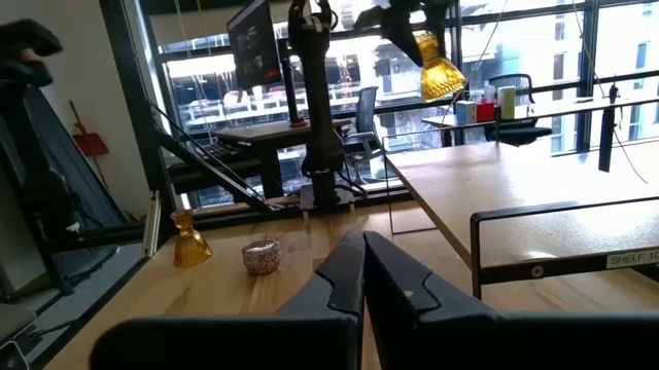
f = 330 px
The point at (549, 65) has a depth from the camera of 3.542 meters.
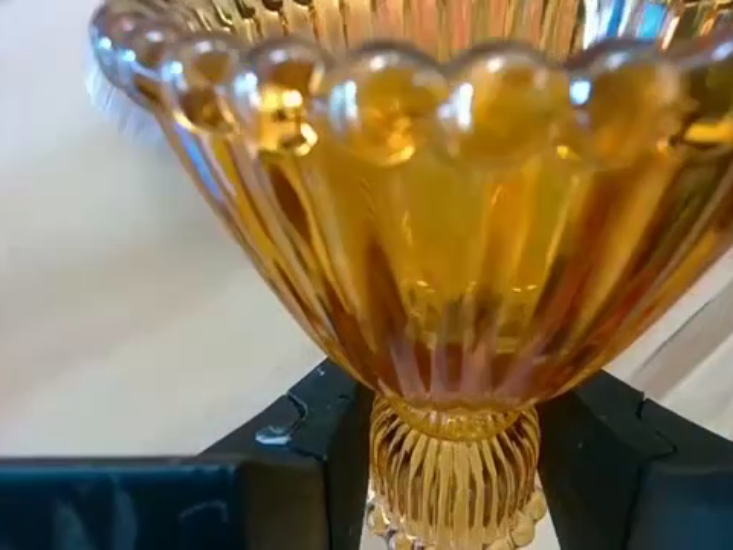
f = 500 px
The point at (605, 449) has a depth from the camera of 0.065 meters.
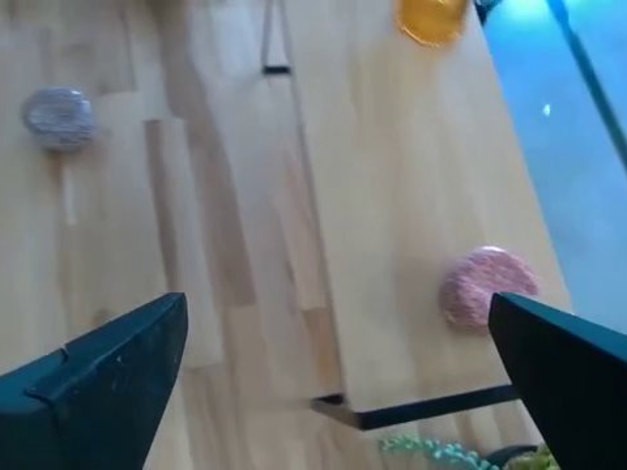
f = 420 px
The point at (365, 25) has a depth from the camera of 0.386 meters.
